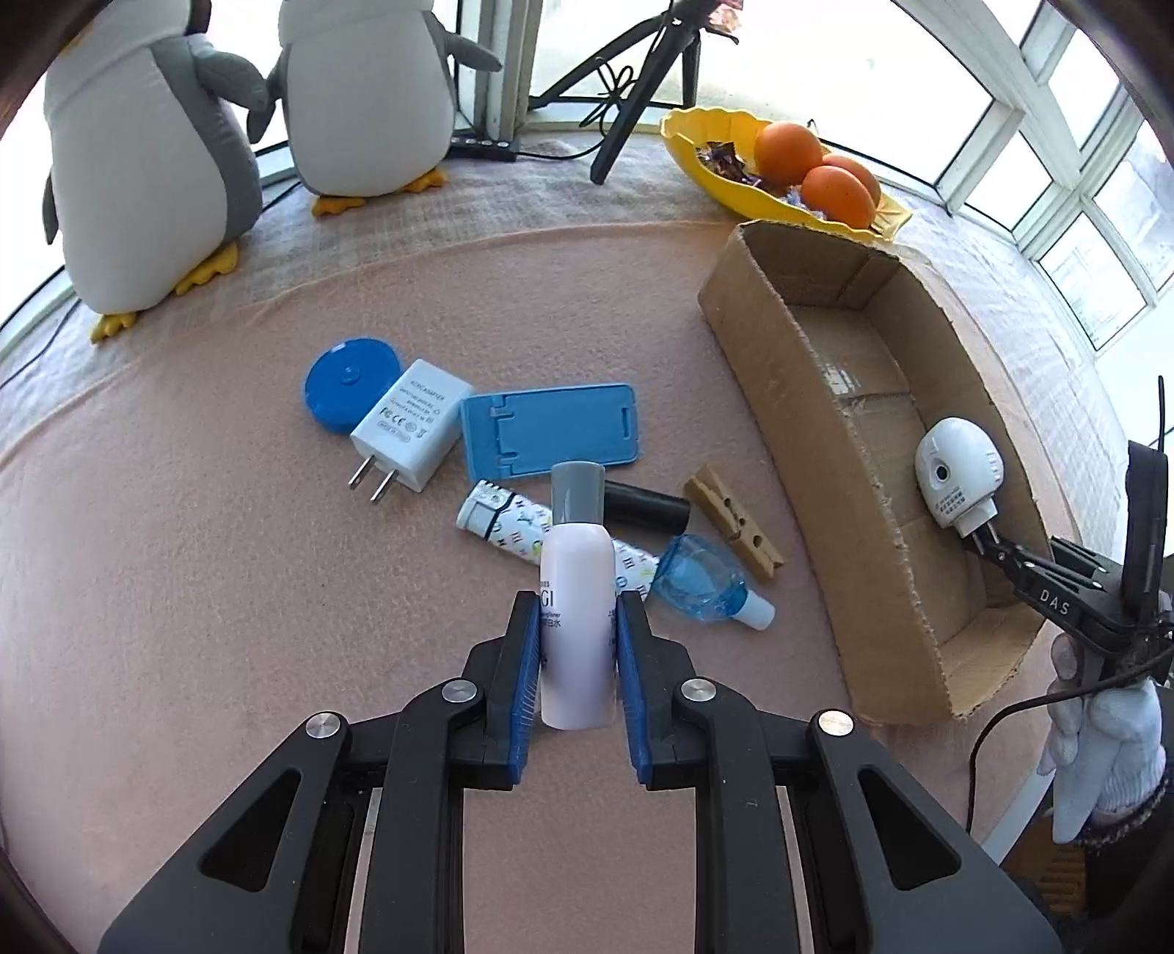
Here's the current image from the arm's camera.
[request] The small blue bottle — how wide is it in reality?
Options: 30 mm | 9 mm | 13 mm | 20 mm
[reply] 30 mm
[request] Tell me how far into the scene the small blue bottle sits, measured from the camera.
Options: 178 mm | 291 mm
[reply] 178 mm
